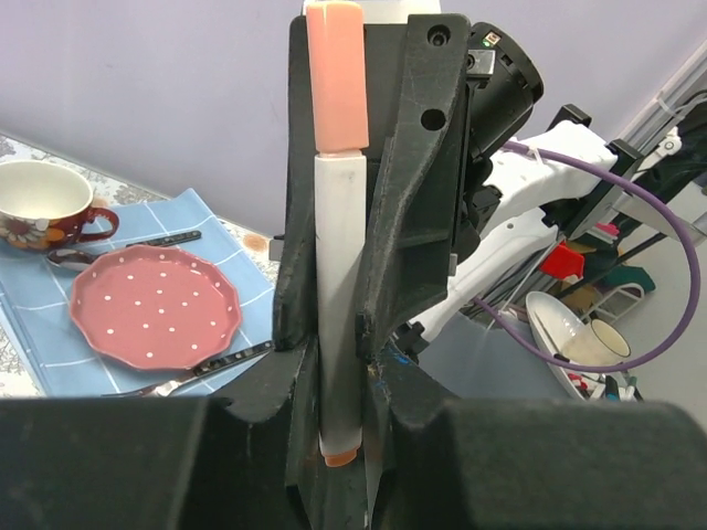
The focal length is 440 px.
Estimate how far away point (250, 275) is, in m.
0.640
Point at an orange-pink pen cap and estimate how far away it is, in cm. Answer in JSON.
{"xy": [335, 22], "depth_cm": 9.1}
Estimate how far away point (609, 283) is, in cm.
234.4
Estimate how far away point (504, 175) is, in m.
0.340
